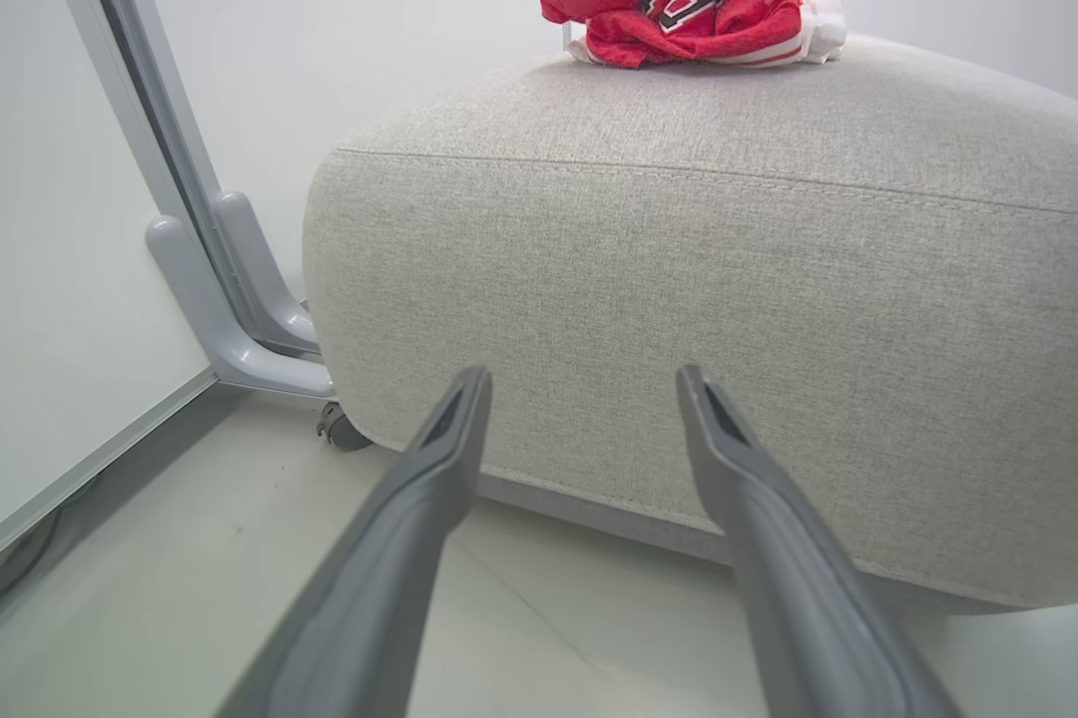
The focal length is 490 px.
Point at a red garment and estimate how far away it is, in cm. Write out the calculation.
Pixel: (644, 31)
Edge pixels: (586, 33), (800, 33)
Size in the image = 800 − 586 = 214 px
Real size ≈ 13.6 cm
Distance = focal length × real size / size in the image = 490 × 13.6 / 214 = 31.1 cm
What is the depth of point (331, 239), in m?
0.303
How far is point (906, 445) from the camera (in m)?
0.236
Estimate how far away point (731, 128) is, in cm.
24.1
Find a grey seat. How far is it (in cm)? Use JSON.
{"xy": [870, 230], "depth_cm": 21.0}
